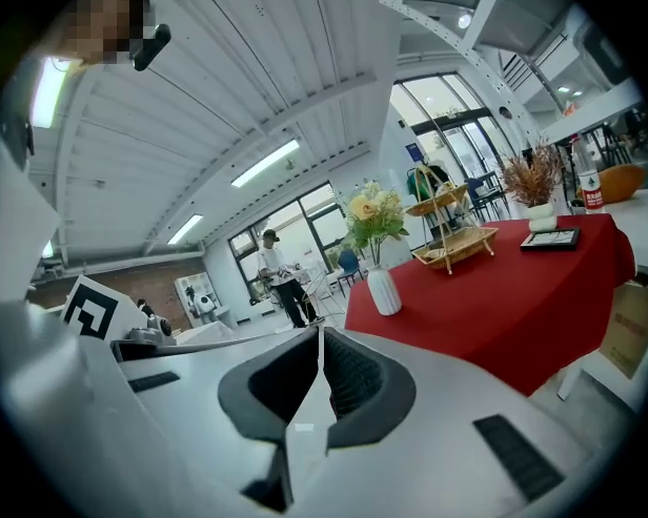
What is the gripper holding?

Nothing; it's empty.

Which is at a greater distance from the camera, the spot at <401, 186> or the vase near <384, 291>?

the spot at <401, 186>

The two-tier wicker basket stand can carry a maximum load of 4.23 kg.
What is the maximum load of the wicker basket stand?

The basket stand can carry up to 4.23 kg.

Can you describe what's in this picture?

A gripper with dark, ridged fingers faces a cloth-covered table with flowers, a two-tier wicker basket and other items, in a bright room with big windows and a person standing in the background.

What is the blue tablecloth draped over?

The tablecloth is red, and it's over a table.

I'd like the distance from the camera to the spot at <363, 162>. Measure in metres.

around 3.27 m

